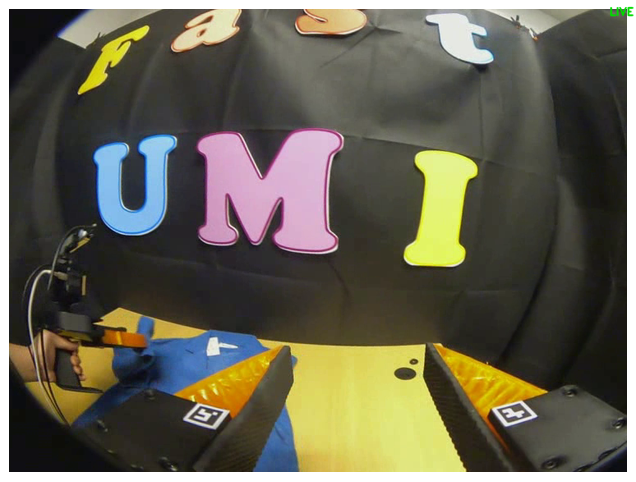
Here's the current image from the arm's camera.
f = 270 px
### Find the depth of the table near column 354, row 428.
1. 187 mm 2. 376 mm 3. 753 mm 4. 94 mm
2. 376 mm

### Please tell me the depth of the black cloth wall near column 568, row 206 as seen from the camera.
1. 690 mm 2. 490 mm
2. 490 mm

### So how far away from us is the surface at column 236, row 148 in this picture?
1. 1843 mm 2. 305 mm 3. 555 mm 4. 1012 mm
3. 555 mm

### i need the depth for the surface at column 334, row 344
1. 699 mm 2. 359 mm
1. 699 mm

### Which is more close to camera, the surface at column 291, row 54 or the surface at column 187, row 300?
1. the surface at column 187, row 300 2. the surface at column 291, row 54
2. the surface at column 291, row 54

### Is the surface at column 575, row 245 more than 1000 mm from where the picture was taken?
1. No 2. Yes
1. No

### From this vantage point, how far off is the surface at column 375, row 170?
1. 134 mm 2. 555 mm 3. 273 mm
2. 555 mm

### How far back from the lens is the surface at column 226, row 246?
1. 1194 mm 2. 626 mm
2. 626 mm

